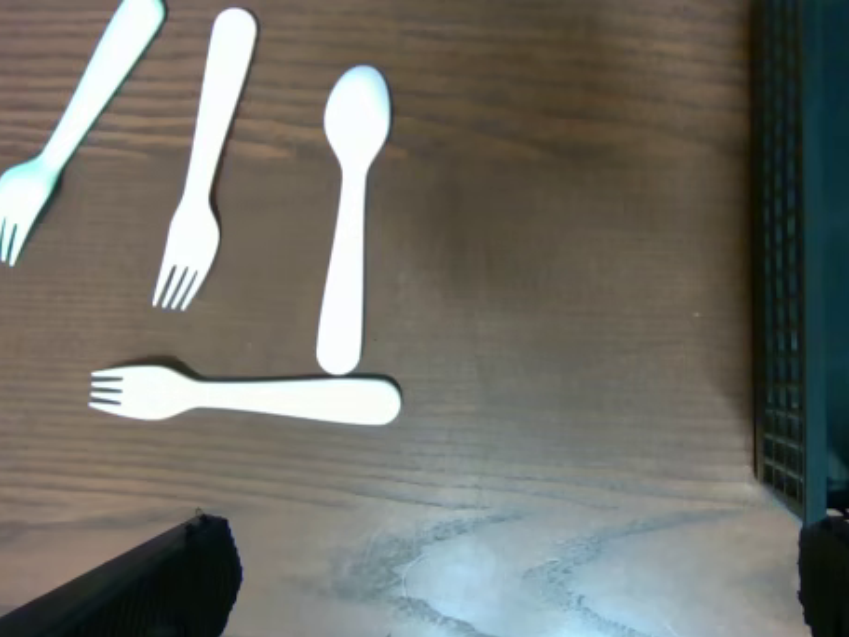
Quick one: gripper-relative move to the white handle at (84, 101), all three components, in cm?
Left by 22.2cm, up by 4.5cm, forward by 26.5cm
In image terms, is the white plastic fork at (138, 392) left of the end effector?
Yes
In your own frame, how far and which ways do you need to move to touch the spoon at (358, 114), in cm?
Left by 7.7cm, up by 3.8cm, forward by 26.0cm
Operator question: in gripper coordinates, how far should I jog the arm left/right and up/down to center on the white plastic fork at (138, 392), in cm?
Left by 18.8cm, down by 8.8cm
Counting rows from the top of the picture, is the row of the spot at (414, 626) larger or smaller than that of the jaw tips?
Larger
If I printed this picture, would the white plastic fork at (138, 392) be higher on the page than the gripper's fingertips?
Yes
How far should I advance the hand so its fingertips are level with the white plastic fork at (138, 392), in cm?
Around 19.1cm
